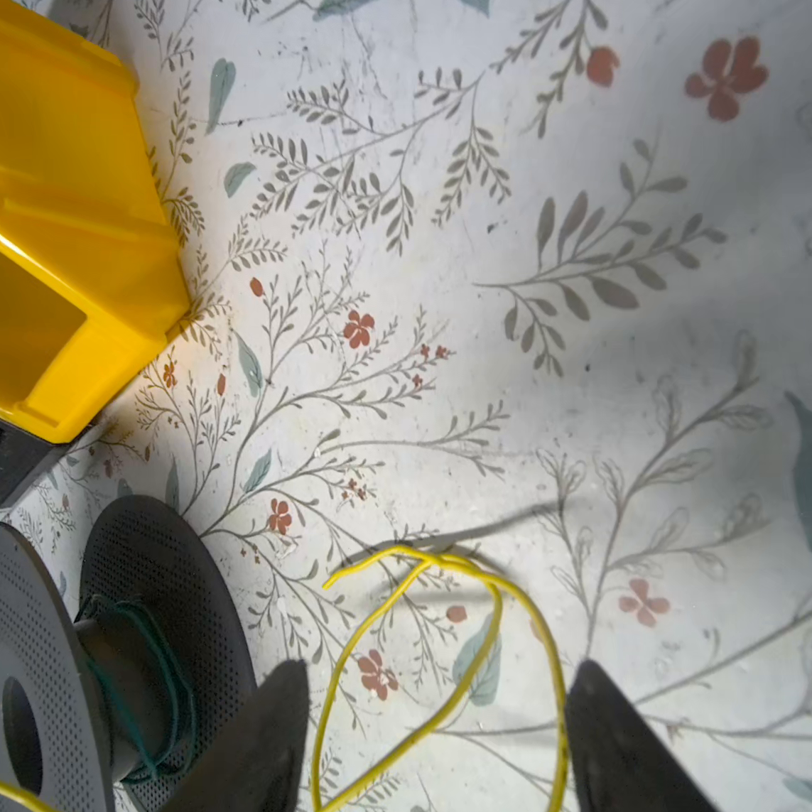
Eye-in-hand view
Suppose a robot must pull the spool, not push it, so it ends up further off-centre in the image. Which side of the spool should the gripper hold, right or left?
A: left
B: right
=> A: left
After mirroring the image left-to-right, is the spool on the left or right side?
A: left
B: right
=> B: right
If this photo were cropped to just its left half, would most of the yellow bin at column 35, row 244 survive the crop?
A: yes
B: no
=> A: yes
